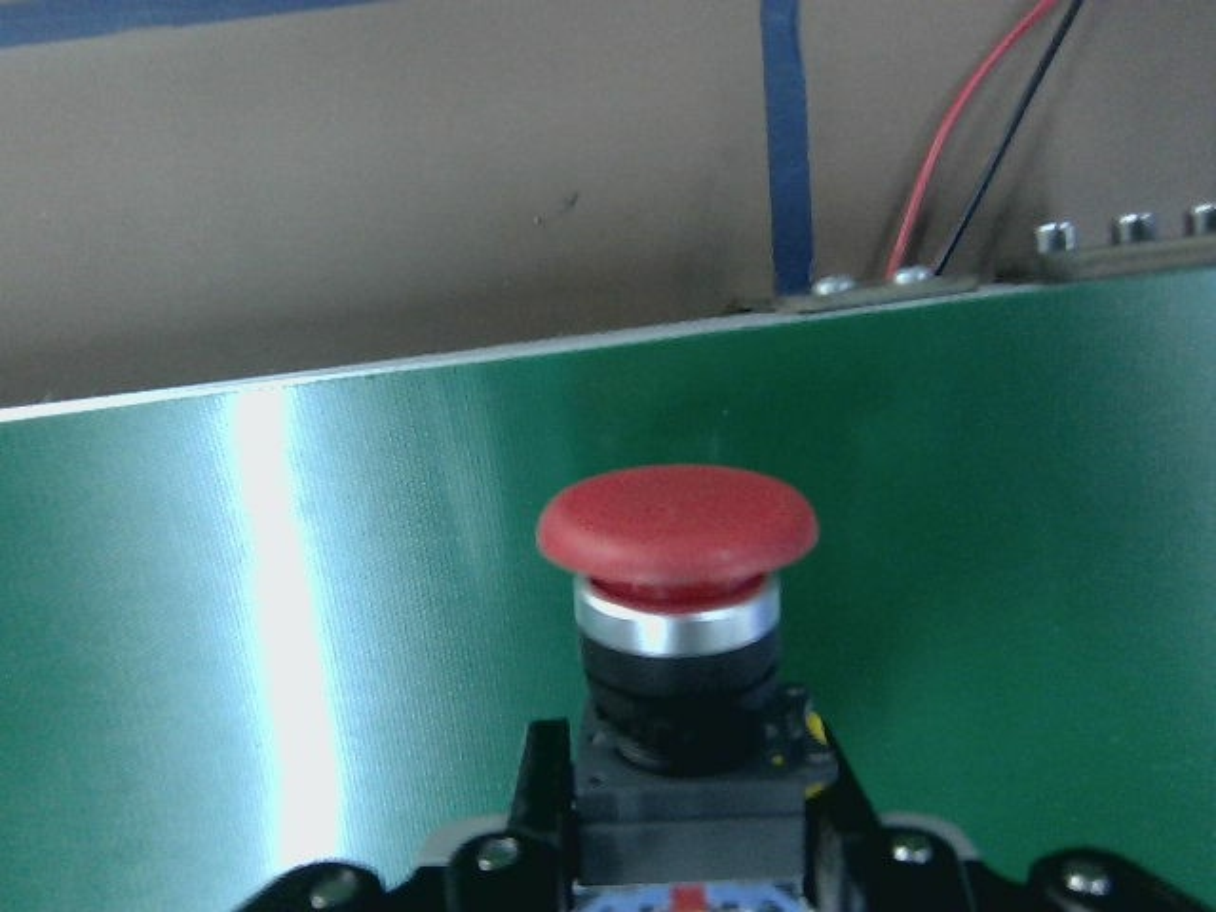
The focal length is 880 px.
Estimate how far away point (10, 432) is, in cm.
16.9
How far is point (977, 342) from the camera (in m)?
0.161
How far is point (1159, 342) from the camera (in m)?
0.161
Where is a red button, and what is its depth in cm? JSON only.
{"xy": [660, 532], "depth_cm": 13.2}
